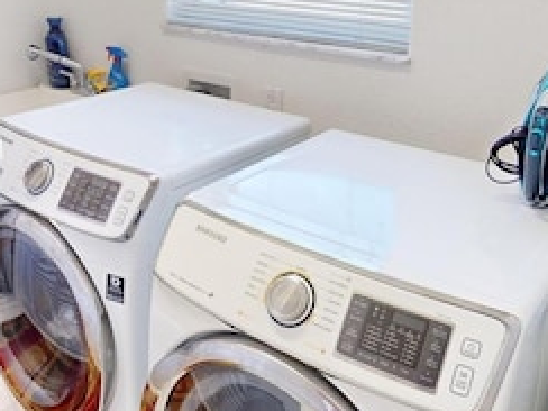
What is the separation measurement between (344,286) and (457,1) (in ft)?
3.30

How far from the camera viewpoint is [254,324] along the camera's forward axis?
45.4 inches

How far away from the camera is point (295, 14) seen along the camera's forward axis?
207 cm

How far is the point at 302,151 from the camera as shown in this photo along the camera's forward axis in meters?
1.63

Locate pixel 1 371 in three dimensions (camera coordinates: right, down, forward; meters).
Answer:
(-0.81, 0.50, 1.87)

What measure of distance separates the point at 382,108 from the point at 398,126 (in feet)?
0.22

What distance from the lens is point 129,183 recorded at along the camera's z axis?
1.39 m

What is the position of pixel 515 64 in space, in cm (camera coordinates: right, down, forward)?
(58, -36, 176)

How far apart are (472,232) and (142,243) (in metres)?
0.63

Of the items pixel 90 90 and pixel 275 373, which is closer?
pixel 275 373

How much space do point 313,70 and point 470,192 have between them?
74cm

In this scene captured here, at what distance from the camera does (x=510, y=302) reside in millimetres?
1070

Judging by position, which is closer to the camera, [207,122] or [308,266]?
[308,266]

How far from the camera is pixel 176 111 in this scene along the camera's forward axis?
1.90m

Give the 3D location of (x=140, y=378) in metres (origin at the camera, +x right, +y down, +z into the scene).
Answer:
(-0.31, 0.39, 1.50)

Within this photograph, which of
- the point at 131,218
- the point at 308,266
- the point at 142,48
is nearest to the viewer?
the point at 308,266

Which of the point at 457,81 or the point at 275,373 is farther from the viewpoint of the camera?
the point at 457,81

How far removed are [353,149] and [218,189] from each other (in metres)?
0.45

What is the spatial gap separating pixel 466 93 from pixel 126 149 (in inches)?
36.0

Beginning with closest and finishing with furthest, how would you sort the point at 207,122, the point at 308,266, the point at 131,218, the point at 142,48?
the point at 308,266 < the point at 131,218 < the point at 207,122 < the point at 142,48

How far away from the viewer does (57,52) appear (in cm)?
254

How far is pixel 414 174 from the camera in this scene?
5.12ft

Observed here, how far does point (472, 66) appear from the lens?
1812 mm
